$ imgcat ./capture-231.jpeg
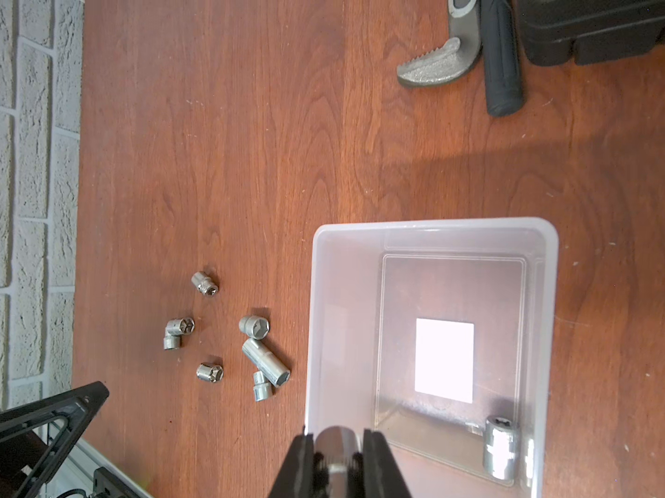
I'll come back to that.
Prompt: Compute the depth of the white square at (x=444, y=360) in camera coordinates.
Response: 20.0 centimeters

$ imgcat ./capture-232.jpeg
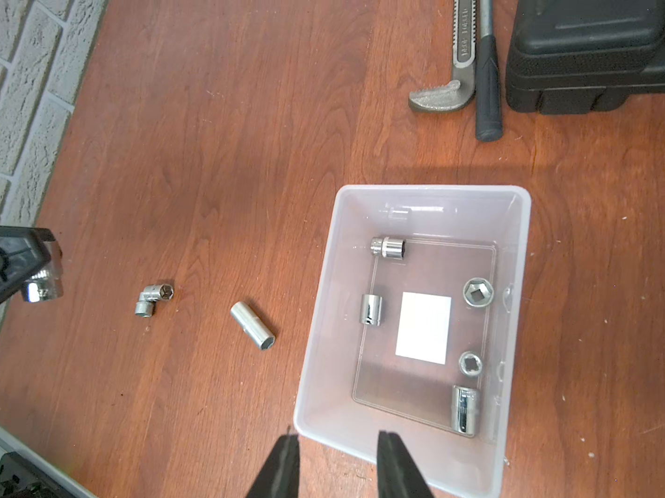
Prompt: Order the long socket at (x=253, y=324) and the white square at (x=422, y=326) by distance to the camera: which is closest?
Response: the white square

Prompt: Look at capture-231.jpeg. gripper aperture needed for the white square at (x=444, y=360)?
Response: 3.6 centimeters

